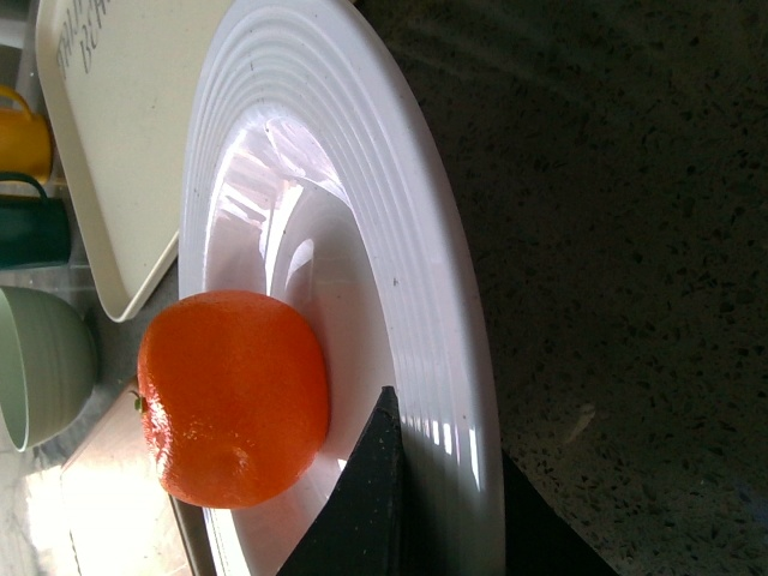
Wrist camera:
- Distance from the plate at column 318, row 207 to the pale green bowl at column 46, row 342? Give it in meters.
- Approx. 0.352m.
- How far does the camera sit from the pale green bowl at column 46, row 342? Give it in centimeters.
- Approx. 38.4cm.
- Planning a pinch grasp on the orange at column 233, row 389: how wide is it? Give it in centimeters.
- Approx. 5.4cm.
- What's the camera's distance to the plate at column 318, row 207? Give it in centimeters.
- Approx. 15.1cm.
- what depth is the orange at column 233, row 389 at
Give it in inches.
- Approx. 5.3in.
